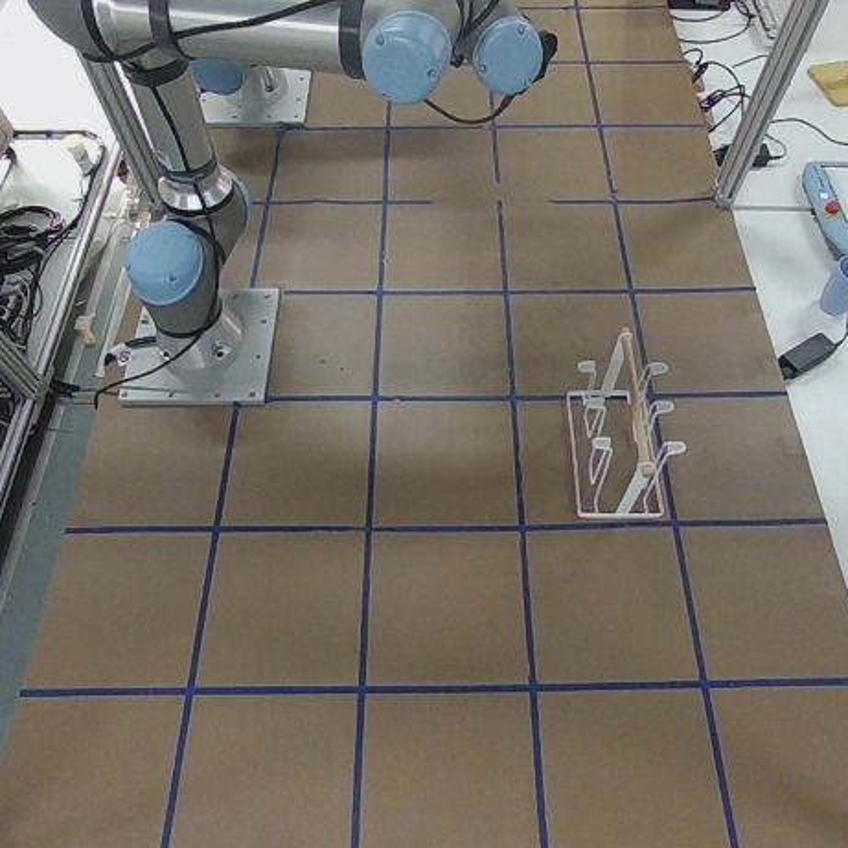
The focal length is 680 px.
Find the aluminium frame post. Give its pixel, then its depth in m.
(790, 50), 1.122 m
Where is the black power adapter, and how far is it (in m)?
(797, 359), 1.285 m
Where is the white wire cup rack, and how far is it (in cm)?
(617, 462), 111.4 cm
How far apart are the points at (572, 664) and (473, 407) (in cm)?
45.1
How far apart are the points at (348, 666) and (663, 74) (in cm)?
152.6
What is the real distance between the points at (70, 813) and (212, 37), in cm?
93.5
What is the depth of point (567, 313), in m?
1.275
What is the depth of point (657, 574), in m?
1.025
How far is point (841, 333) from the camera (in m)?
1.339
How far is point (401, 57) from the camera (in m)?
0.617
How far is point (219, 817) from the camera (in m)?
0.871
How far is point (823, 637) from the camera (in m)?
0.975
